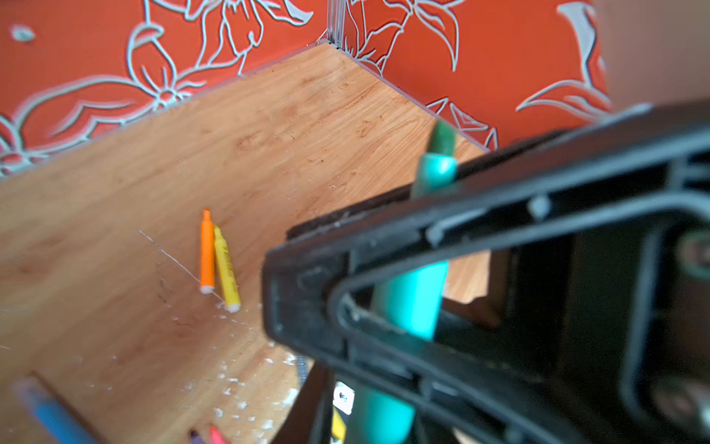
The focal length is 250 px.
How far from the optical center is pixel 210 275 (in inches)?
12.94

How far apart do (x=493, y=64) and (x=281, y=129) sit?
1.498ft

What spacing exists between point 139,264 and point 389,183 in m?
0.391

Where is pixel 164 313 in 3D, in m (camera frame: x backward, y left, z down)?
(-0.309, 0.245, 0.116)

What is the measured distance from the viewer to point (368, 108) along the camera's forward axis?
0.562 metres

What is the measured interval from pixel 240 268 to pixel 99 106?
374mm

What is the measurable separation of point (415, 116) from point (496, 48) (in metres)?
0.195

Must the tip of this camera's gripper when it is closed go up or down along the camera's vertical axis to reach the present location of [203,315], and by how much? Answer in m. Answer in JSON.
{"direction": "down", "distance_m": 0.069}

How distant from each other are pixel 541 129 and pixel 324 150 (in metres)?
0.462

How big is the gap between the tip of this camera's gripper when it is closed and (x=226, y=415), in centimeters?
27.8

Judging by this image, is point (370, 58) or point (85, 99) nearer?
point (85, 99)

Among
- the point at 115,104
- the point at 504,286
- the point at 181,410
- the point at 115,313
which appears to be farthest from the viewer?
the point at 115,104

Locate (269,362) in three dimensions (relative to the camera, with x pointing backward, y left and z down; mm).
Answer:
(-301, 111, 169)

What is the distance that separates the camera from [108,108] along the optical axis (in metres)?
0.433

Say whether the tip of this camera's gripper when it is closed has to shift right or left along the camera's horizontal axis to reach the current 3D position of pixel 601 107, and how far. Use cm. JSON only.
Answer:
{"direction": "right", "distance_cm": 43.9}

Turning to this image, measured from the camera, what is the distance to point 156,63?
17.66 inches

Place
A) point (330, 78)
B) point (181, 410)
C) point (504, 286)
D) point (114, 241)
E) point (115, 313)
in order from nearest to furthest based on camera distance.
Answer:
point (504, 286)
point (181, 410)
point (115, 313)
point (114, 241)
point (330, 78)

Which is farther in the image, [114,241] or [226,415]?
[114,241]

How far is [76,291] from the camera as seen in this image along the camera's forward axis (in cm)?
30.7

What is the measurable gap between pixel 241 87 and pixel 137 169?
25.1 cm

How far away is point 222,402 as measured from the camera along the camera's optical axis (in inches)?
10.90

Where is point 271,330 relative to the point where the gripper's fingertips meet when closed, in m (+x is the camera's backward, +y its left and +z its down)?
(0.047, 0.016, -0.030)

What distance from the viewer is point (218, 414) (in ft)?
0.890

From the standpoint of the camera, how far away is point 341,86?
0.587 m

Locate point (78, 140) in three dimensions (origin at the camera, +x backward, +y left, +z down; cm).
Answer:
(-42.6, 48.6, -11.7)

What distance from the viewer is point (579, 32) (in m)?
0.416

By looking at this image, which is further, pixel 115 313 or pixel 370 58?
pixel 370 58
